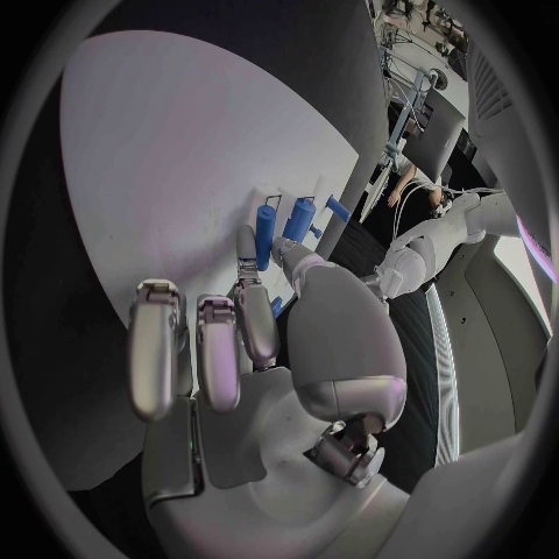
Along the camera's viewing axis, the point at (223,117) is 6.3 centimeters out.
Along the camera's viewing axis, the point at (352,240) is 205.4 centimeters out.
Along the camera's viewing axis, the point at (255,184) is 11.0 centimeters out.
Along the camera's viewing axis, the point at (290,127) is 10.0 centimeters out.
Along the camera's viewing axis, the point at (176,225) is 7.8 centimeters out.
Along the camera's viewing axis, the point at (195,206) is 8.2 centimeters out.
